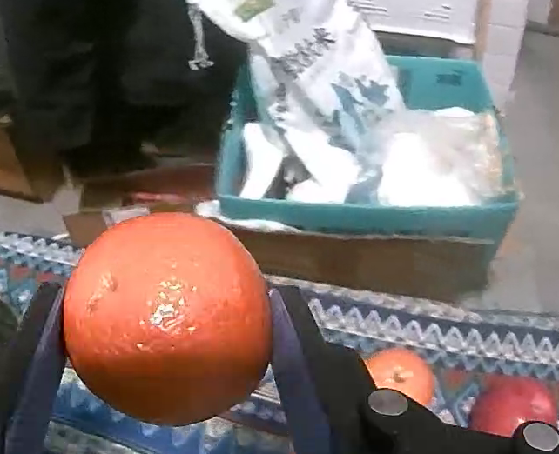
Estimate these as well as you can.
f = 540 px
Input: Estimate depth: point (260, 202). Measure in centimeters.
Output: 58.5 cm
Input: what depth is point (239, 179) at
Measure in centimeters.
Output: 65.7 cm
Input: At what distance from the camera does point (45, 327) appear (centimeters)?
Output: 9.7 cm
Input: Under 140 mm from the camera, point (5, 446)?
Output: Yes
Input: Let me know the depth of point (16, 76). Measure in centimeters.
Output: 61.1 cm
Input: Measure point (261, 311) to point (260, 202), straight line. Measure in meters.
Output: 0.478 m
